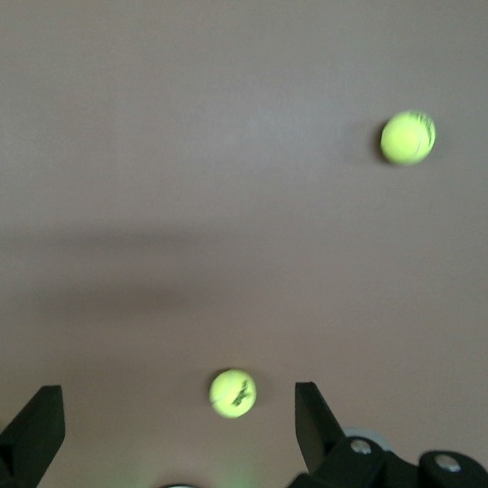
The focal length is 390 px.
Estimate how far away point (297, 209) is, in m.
0.597
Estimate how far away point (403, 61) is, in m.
0.551
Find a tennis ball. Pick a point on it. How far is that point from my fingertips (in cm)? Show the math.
Where the fingertips would meet: pixel (179, 388), depth ≈ 16.4 cm
Tennis ball: pixel (410, 132), depth ≈ 51.6 cm
Ahead = object depth − fingertip depth = 51.6 − 16.4 = 35.2 cm
Right of the fingertips ≈ 28.1 cm
Down from the fingertips ≈ -20.9 cm
Distance = √(ahead² + right² + down²) = √(35.2² + 28.1² + (-20.9)²) = 49.7 cm
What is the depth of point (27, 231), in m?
0.614
